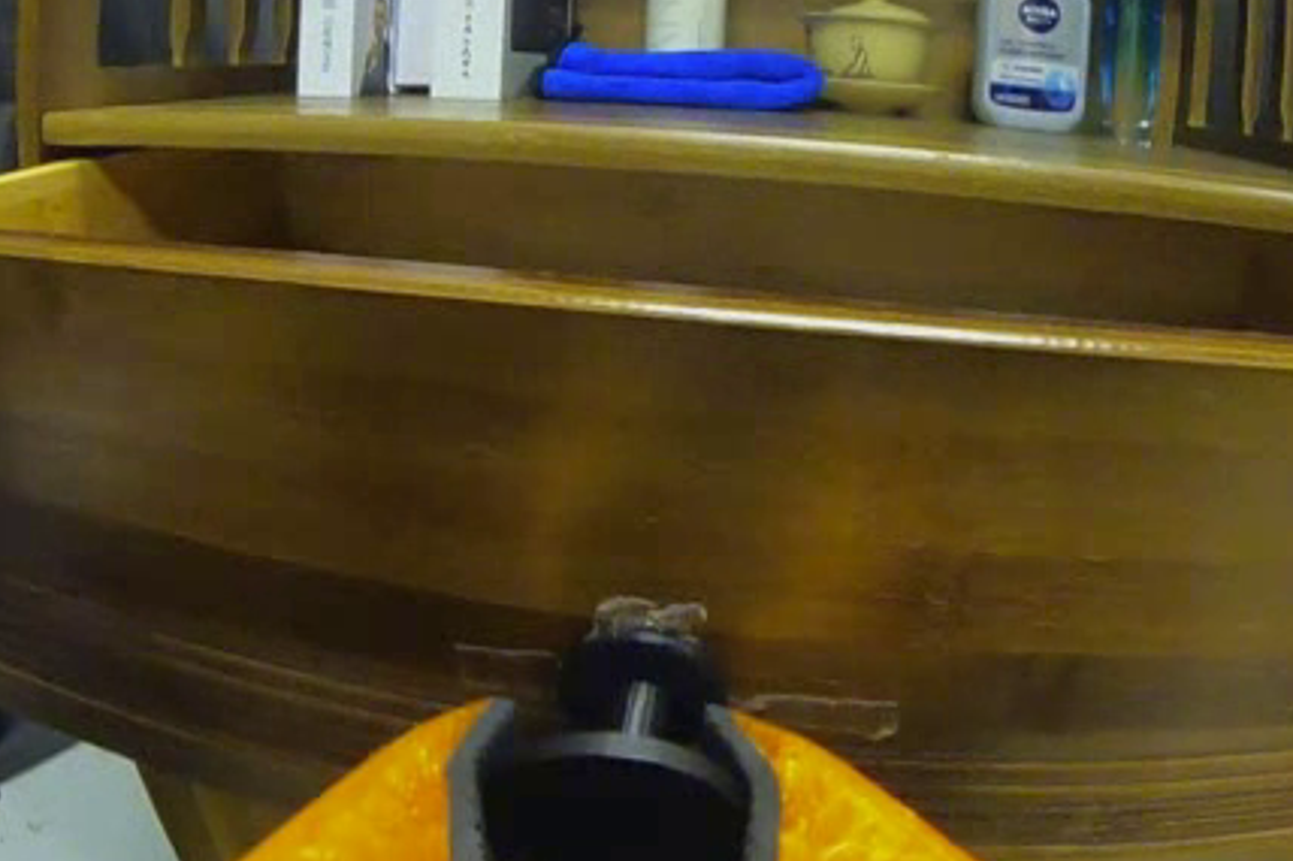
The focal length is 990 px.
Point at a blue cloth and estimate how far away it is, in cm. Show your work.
Position in the image: (602, 74)
Edge pixels: (545, 71), (820, 82)
Apparent size = sqrt((820 - 545)^2 + (82 - 71)^2) = 275 px
True size ≈ 13.3 cm
Distance = focal length * true size / apparent size = 990 * 13.3 / 275 = 47.9 cm
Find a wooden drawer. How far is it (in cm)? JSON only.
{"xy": [1194, 527], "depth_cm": 13.2}
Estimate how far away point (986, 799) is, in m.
0.153
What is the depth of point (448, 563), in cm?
15.3
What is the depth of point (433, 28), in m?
0.442
